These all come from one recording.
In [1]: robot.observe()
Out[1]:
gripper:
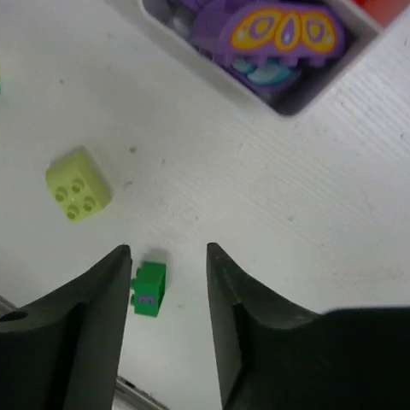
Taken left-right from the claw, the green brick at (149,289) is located 19 mm to the left.
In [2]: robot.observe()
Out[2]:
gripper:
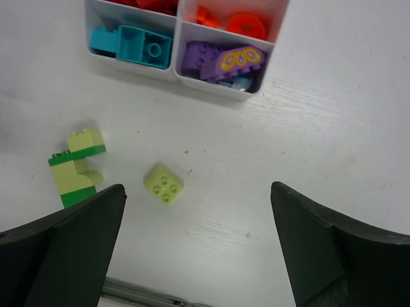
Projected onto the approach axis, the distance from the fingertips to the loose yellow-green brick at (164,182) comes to 103 mm.
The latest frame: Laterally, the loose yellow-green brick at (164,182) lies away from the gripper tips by 48 mm to the left.
